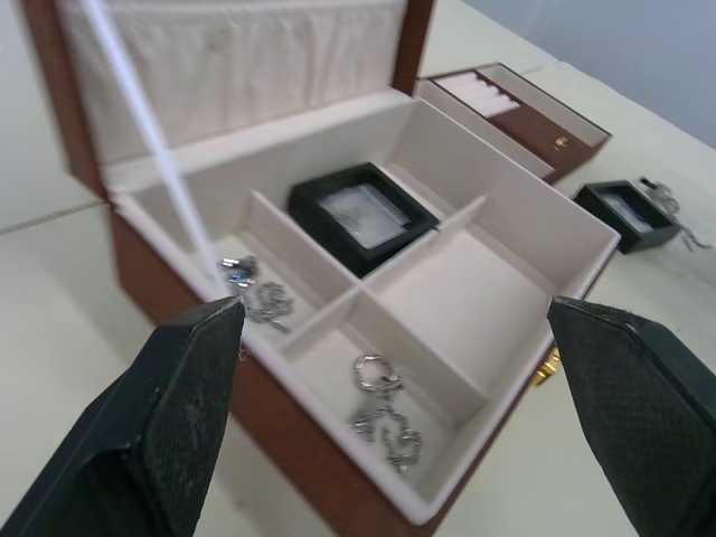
> Tell me: point (318, 417) or point (600, 150), which is nearer the camera?
point (318, 417)
> How much distance lies between point (114, 355) and point (380, 433), point to point, in millimeters?
about 119 millimeters
> How far is point (637, 112) from where the picture was taken, in millimeters?
about 636 millimeters
> Distance of point (637, 112) relative to point (436, 212), in millimeters?
about 508 millimeters
> i need the depth for point (114, 355)
Measure in millimeters.
about 187 millimeters
